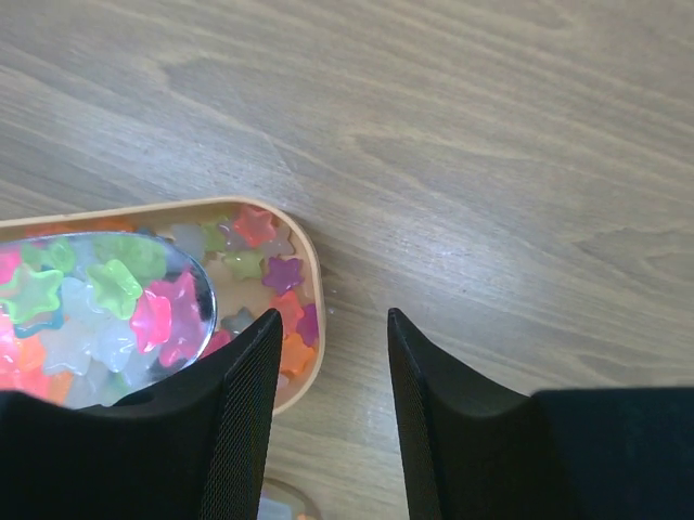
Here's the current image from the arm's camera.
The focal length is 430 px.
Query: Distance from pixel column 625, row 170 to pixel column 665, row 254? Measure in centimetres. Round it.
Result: 5 centimetres
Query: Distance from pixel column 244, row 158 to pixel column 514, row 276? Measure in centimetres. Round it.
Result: 16 centimetres
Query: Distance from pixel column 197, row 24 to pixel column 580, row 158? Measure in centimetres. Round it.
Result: 22 centimetres
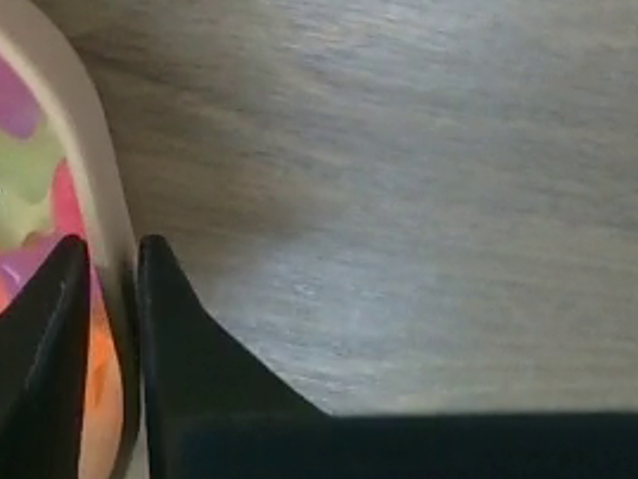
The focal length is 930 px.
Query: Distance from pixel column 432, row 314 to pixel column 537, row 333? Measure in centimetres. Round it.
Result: 2 centimetres
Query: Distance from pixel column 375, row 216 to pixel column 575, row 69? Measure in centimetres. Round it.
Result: 4 centimetres
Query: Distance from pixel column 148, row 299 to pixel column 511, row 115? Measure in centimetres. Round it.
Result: 8 centimetres
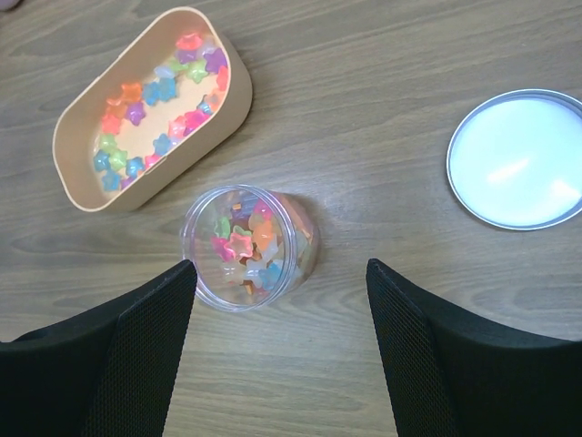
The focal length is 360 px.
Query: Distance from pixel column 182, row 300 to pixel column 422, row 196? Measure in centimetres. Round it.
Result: 18 centimetres
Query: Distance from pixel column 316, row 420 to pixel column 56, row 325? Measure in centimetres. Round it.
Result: 24 centimetres
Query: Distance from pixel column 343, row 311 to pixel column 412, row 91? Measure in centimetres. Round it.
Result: 17 centimetres
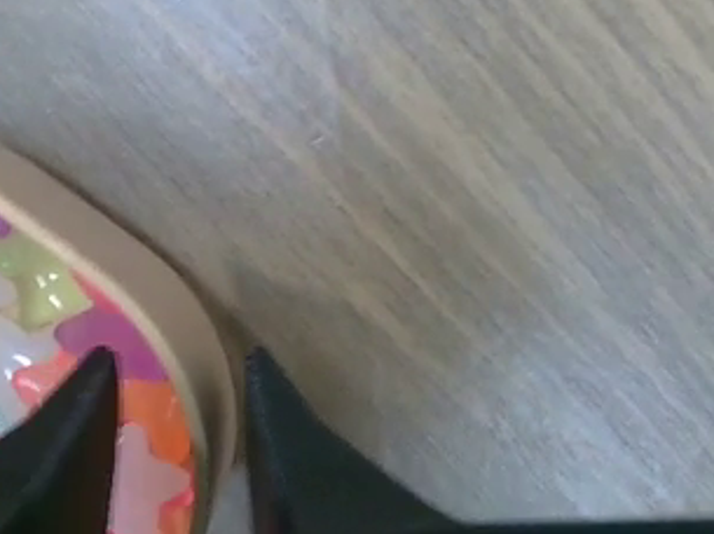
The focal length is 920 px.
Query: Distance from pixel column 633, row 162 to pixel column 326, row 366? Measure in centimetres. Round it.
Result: 7 centimetres
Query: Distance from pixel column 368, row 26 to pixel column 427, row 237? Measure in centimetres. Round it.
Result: 4 centimetres
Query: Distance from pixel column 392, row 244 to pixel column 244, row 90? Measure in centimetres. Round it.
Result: 4 centimetres
